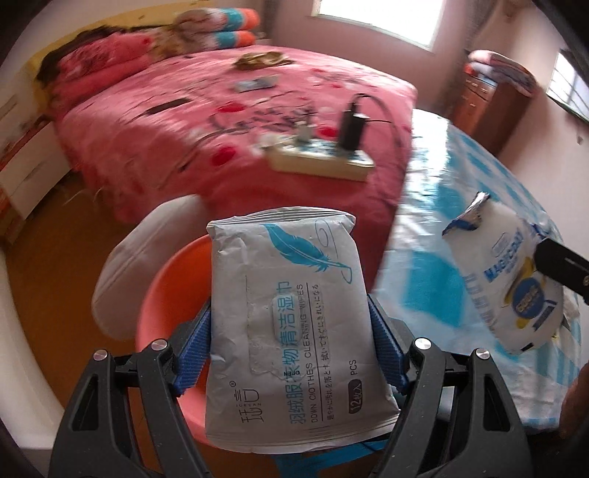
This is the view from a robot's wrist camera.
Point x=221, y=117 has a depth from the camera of forty-six centimetres.
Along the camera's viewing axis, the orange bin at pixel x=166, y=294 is nineteen centimetres out.
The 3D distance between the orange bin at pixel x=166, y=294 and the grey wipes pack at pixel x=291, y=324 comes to sixteen centimetres.
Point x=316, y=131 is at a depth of forty-five centimetres.
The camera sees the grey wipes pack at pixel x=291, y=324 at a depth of nine centimetres.
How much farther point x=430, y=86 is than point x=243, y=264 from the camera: one hundred sixty-two centimetres.
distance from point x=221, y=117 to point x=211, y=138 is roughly twelve centimetres
